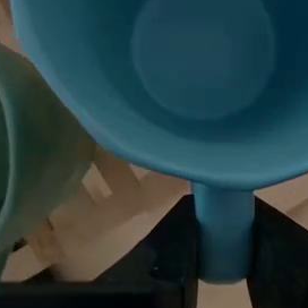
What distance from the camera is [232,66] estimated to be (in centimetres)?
12.3

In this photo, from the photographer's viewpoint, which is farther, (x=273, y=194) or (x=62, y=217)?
(x=273, y=194)

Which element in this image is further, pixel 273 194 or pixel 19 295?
pixel 273 194

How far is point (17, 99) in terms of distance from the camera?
10.5 cm

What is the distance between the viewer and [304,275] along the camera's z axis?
0.06 metres

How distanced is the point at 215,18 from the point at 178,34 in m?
0.01

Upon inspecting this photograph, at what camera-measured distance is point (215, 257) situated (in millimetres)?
89

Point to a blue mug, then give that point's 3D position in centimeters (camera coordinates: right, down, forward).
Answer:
(221, 47), at (2.3, -3.7, 12.3)

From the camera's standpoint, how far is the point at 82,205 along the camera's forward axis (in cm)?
20.4

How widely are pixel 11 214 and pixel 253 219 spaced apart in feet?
0.21

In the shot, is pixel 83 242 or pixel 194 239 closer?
pixel 194 239

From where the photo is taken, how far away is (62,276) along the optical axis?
39.0cm

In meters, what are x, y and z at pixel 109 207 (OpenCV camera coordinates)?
(-0.023, 0.029, 0.201)

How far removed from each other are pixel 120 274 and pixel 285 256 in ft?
0.10

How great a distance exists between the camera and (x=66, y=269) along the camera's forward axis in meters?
0.39

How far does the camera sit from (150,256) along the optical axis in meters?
0.07

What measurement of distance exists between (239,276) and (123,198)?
0.11 m

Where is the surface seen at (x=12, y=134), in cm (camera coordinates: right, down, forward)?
(-3.7, -0.5, 10.0)
